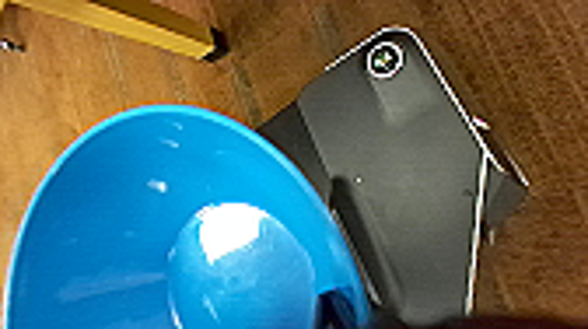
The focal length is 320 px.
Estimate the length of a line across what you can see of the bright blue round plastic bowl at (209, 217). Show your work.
True span ≈ 14.5 cm
Edge pixels: (26, 217), (330, 217)
Span in the image = 330 − 26 = 304 px
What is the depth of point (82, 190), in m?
0.160
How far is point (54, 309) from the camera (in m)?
0.155
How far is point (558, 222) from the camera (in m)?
0.600
